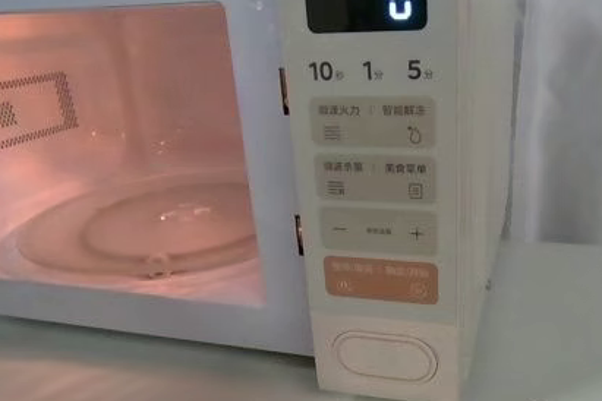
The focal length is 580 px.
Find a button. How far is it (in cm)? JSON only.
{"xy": [384, 360], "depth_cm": 31.0}
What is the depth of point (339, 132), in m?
0.265
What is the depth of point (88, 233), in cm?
47.2
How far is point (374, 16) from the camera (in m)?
0.241
